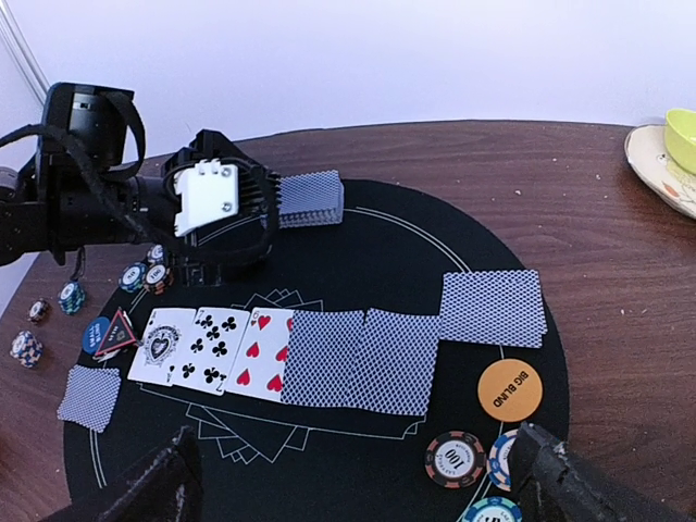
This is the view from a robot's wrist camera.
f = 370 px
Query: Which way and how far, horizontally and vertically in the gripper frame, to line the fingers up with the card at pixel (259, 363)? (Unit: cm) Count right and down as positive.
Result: [-8.1, 11.3]
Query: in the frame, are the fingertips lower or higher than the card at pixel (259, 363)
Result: lower
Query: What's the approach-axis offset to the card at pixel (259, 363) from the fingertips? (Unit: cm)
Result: 17.3
